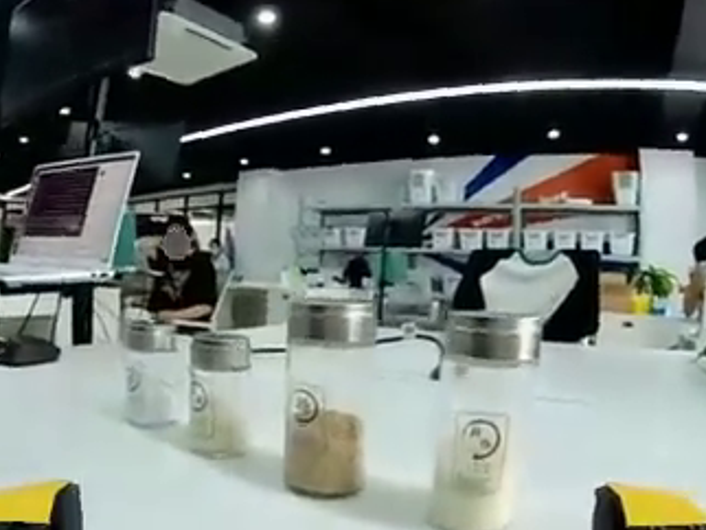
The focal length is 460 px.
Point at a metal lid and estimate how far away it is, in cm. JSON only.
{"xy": [476, 333], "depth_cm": 21.8}
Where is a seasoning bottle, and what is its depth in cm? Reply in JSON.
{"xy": [218, 432], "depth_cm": 31.0}
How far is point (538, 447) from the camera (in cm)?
34.9
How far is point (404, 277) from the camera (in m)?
4.003
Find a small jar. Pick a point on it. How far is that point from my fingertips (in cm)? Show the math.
Where the fingertips would meet: pixel (375, 473), depth ≈ 12.8 cm
Small jar: pixel (329, 329), depth ≈ 25.9 cm
Forward = object depth - fingertip depth = 25.9 - 12.8 = 13.1 cm
Right of the fingertips ≈ -1.5 cm
Down from the fingertips ≈ -3.0 cm
Distance = sqrt(forward^2 + right^2 + down^2) = sqrt(13.1^2 + (-1.5)^2 + (-3.0)^2) = 13.5 cm
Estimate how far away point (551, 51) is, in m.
3.288
